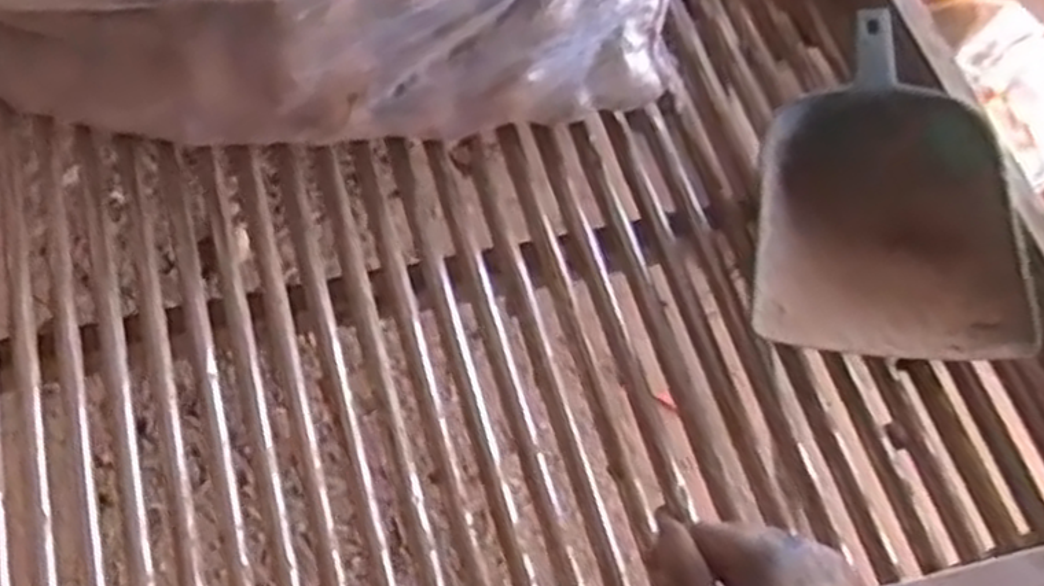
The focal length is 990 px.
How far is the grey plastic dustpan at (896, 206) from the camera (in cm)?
75.6
